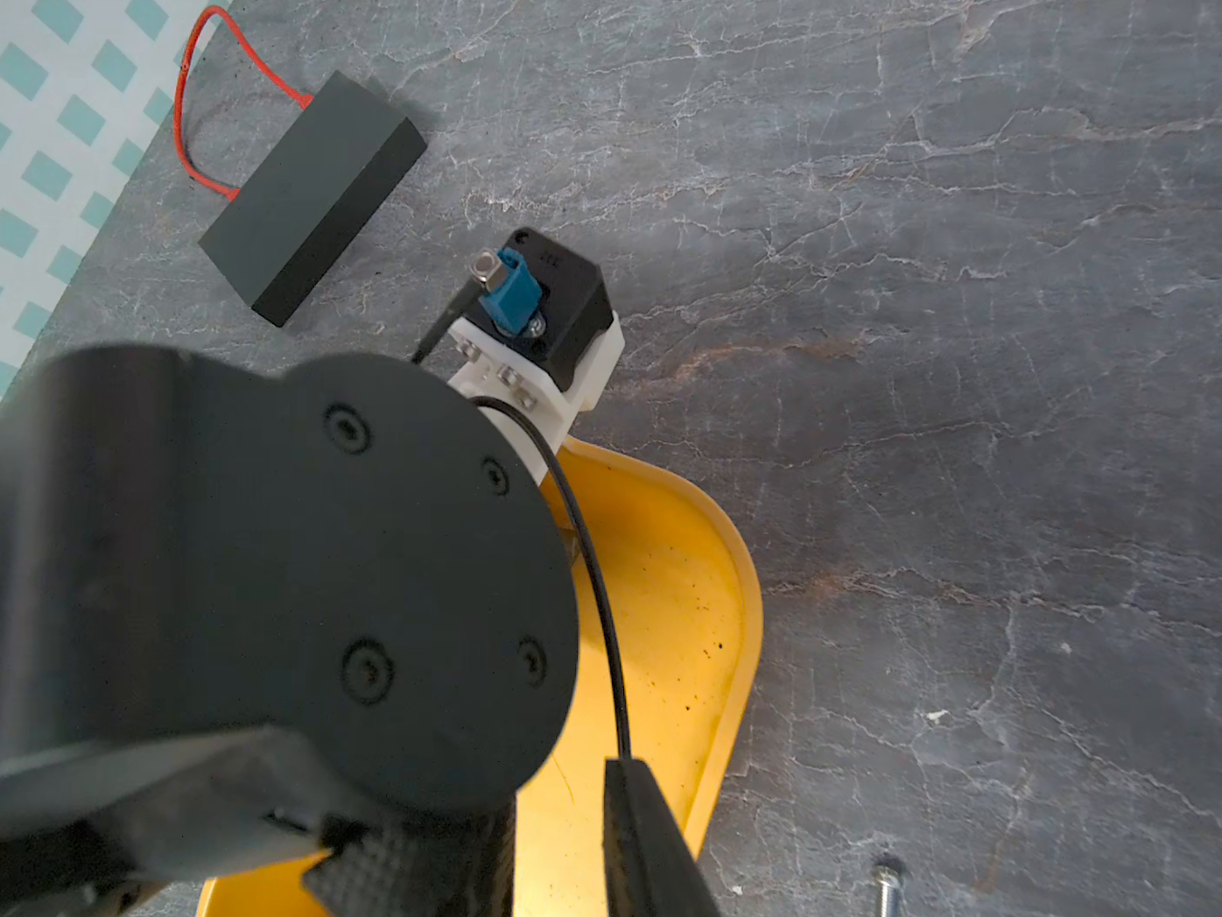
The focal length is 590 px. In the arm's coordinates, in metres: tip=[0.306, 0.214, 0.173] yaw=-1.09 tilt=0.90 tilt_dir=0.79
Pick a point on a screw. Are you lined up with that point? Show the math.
Screw: pixel (889, 876)
Going straight down, the gripper lands at: (703, 765)
Gap right in the image ≈ 0.060 m
Gap up in the image ≈ -0.031 m
Image right, in the arm's axes = (cos(yaw), sin(yaw)) = (cos(-1.09), sin(-1.09)) = (0.462, -0.887)
Image up, in the arm's axes = (-sin(yaw), cos(yaw)) = (0.887, 0.462)
Move = gap right * image right + gap up * image up = 0.060 * (0.462, -0.887) + (-0.031) * (0.887, 0.462) = (0.000, -0.068) m
New position = tip + move = (0.306, 0.214) + (0.000, -0.068) = (0.306, 0.146) m
Distance to move = sqrt(0.000^2 + (-0.068)^2) = 0.068 m
Lined up (within 0.02 m)? 0.068 >= 0.02, so no
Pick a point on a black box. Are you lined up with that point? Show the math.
Black box: pixel (353, 142)
Going straight down, the gripper lands at: (703, 765)
Gap right in the image ≈ -0.203 m
Gap up in the image ≈ 0.359 m
Image right, in the arm's axes = (cos(yaw), sin(yaw)) = (cos(-1.09), sin(-1.09)) = (0.462, -0.887)
Image up, in the arm's axes = (-sin(yaw), cos(yaw)) = (0.887, 0.462)
Move = gap right * image right + gap up * image up = -0.203 * (0.462, -0.887) + 0.359 * (0.887, 0.462) = (0.225, 0.346) m
New position = tip + move = (0.306, 0.214) + (0.225, 0.346) = (0.531, 0.560) m
Distance to move = sqrt(0.225^2 + 0.346^2) = 0.413 m
Lined up (within 0.02 m)? 0.413 >= 0.02, so no
